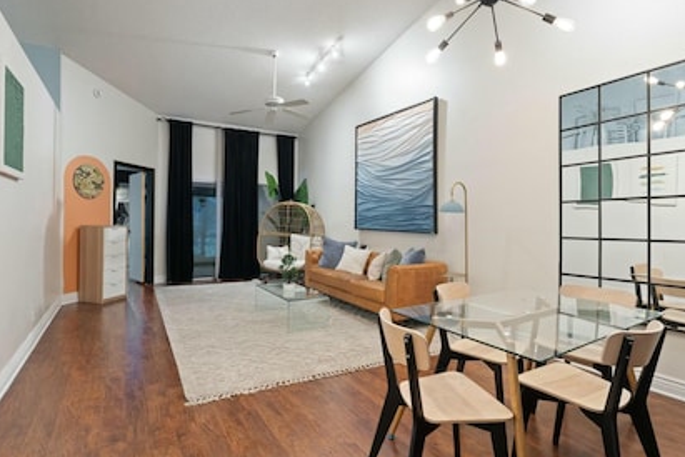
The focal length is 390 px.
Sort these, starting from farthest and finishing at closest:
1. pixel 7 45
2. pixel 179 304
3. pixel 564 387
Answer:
pixel 179 304
pixel 7 45
pixel 564 387

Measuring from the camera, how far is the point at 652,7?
2.93 metres

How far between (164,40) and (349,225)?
3699 mm

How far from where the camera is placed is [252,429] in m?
2.18

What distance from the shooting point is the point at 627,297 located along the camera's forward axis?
8.51ft

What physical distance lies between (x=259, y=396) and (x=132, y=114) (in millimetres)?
5407

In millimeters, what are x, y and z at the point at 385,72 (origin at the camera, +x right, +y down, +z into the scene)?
(580, -2215, 5552)

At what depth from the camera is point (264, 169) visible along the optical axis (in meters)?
8.06

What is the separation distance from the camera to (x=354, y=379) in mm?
2957

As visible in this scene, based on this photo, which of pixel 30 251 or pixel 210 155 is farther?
pixel 210 155

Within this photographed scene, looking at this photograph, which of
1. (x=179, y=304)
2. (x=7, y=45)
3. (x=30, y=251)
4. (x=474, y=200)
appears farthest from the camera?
(x=179, y=304)

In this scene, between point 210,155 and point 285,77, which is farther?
point 210,155

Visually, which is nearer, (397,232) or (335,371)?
(335,371)

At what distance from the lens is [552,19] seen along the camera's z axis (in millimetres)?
2287

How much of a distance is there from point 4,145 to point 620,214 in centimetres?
439

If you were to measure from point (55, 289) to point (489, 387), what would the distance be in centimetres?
493

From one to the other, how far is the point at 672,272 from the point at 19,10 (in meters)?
6.42

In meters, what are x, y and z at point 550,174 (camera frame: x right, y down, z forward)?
(1.81, -0.48, 3.54)

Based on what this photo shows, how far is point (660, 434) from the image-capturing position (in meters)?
2.35

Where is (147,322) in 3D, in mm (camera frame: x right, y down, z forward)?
(-2238, 1070, 4257)

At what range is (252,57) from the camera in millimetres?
5249

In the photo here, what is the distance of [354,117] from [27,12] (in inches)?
169

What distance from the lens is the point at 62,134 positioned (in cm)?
484
